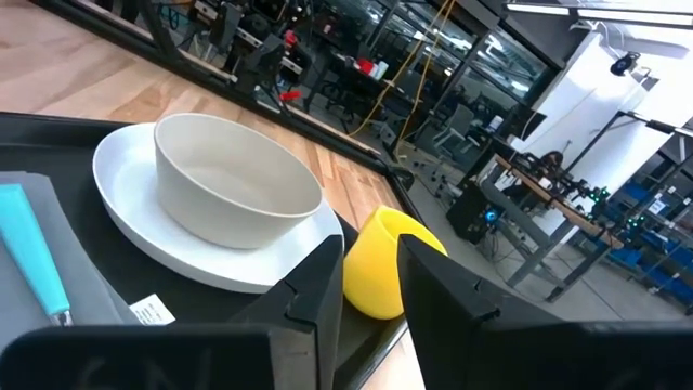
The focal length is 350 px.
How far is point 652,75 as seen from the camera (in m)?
4.339

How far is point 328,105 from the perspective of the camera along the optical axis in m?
4.654

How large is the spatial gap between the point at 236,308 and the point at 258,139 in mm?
208

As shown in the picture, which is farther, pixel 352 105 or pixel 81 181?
pixel 352 105

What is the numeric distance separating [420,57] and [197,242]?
15.648 feet

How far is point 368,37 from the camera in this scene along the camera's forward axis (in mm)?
4417

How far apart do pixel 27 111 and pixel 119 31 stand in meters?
0.356

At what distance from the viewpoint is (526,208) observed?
3.547m

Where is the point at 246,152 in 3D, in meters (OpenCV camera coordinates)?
(-0.116, -0.048, 0.418)

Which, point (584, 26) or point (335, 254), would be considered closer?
point (335, 254)

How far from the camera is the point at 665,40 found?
13.523ft

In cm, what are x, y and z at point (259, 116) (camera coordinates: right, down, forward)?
(-17.0, -15.2, 71.0)

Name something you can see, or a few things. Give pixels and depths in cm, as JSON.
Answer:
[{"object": "bowl", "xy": [233, 184], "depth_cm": 41.3}]

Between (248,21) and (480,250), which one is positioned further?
(480,250)

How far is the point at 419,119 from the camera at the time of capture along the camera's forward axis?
4835 mm

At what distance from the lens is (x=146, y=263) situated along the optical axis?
10.77 inches

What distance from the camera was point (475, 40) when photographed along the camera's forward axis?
463.0 cm

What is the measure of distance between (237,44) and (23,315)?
43.6cm
